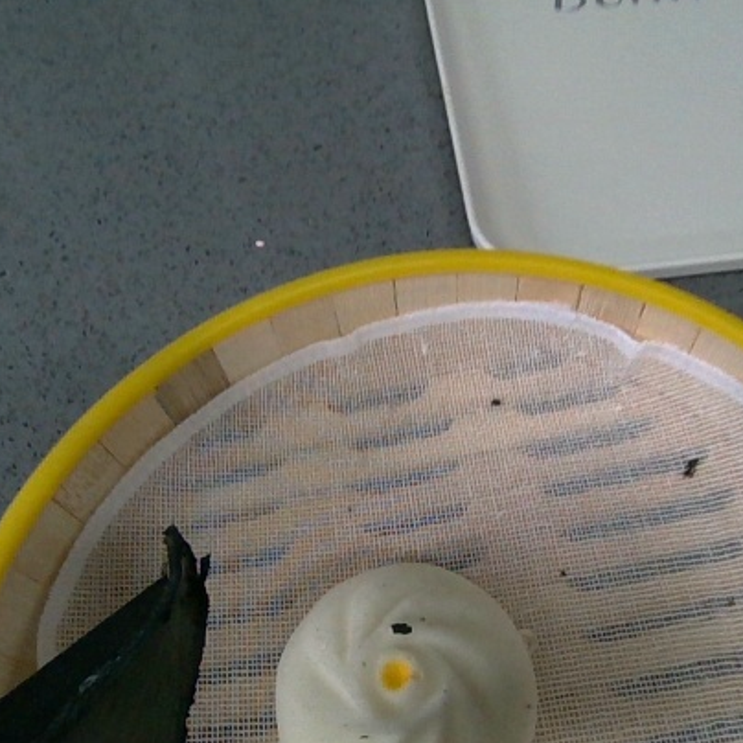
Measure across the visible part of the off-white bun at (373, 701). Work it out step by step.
Real span ~ 5.5 cm
Edges: (276, 701), (536, 701)
Span in pixels = 536 - 276 = 260 px
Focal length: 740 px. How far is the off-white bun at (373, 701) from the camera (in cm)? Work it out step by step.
Depth = focal length * real span / span in pixels = 740 * 5.5 / 260 = 15.7 cm
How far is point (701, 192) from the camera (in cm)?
30.0
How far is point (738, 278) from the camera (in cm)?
27.7
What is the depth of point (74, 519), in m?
0.176
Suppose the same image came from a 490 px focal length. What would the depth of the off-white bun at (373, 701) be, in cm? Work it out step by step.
Depth = focal length * real span / span in pixels = 490 * 5.5 / 260 = 10.4 cm
